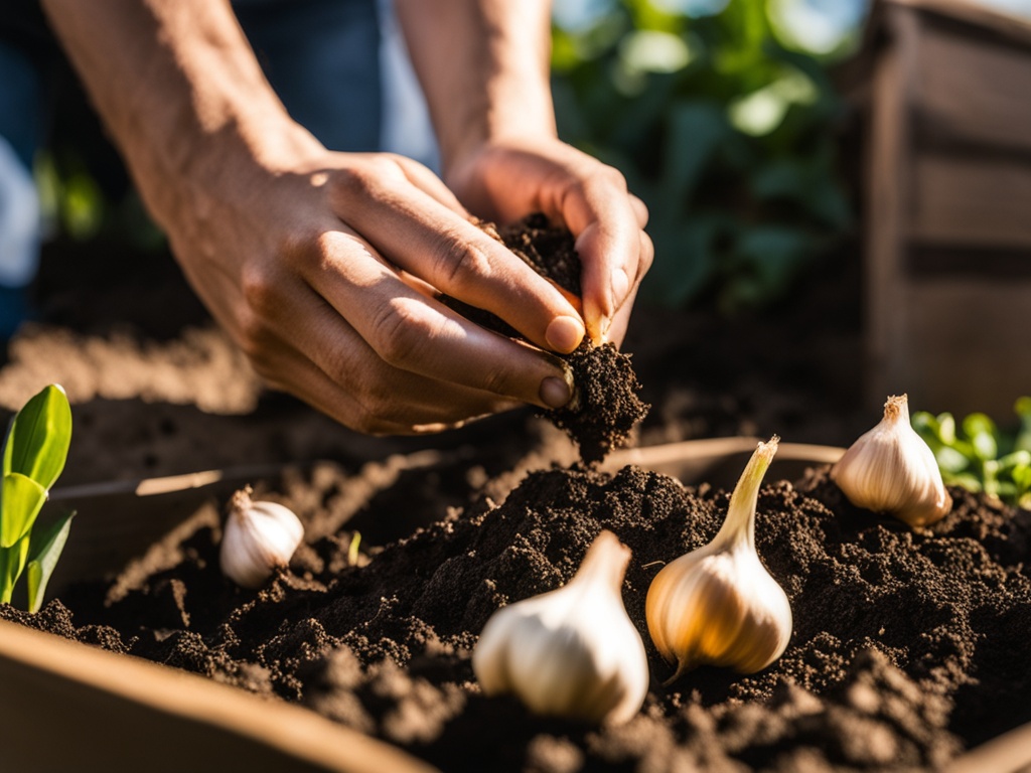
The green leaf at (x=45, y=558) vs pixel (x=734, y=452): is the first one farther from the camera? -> No
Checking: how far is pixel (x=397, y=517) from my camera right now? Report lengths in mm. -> 672 millimetres from the camera.
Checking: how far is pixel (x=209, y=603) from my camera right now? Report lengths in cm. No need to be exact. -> I'd estimate 60 centimetres.
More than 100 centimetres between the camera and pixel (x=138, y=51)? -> No
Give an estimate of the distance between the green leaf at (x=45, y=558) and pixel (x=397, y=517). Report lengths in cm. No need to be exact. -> Looks like 18 centimetres.
